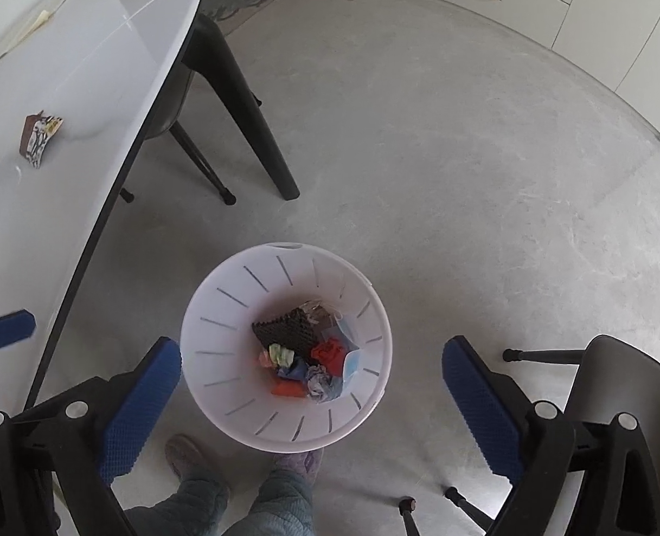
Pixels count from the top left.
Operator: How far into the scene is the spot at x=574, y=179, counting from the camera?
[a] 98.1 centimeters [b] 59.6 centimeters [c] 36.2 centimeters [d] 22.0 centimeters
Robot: a
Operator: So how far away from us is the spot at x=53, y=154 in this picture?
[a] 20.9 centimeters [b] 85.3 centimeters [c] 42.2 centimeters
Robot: a
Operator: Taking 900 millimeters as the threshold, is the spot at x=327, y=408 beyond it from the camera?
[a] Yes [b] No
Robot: b
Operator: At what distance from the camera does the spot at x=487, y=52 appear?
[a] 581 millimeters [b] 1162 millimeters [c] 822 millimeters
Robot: b
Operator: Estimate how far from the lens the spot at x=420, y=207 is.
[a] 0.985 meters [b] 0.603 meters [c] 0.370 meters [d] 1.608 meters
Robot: a
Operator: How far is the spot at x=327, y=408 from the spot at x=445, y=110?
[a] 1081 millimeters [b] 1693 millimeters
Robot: a
